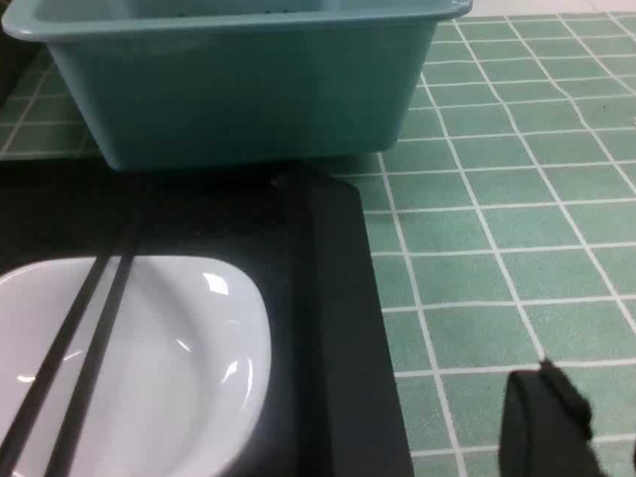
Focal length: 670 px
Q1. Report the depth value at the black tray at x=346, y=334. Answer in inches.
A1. ~10.6 in

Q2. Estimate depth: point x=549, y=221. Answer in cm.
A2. ~37.3 cm

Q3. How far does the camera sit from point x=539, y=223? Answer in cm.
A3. ~37.2 cm

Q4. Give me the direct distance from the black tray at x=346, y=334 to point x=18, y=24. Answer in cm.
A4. ~20.7 cm

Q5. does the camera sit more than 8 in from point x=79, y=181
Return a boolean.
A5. true

